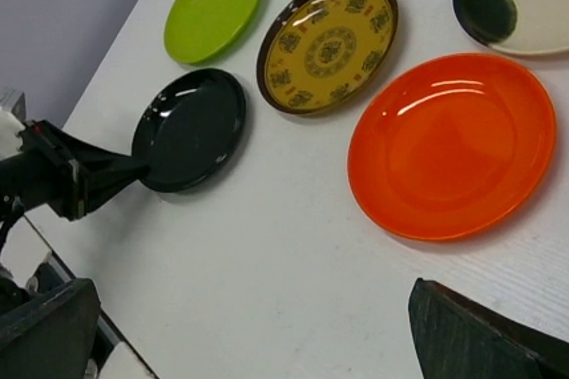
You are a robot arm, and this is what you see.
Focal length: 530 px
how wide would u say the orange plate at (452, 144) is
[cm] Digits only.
15
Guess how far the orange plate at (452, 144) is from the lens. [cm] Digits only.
39
